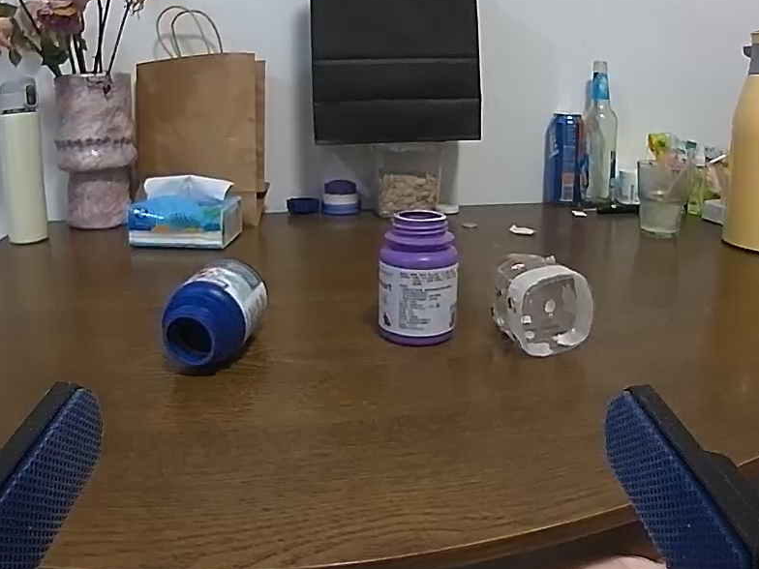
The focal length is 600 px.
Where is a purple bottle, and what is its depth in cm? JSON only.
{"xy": [416, 273], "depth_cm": 44.6}
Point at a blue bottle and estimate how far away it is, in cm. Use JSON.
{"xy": [212, 313], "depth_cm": 40.2}
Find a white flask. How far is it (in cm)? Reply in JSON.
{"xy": [18, 94], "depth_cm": 72.4}
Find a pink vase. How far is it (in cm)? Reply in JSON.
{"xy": [94, 106], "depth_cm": 81.0}
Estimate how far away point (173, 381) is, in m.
0.40
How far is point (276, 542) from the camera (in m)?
0.24
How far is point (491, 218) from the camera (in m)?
0.92
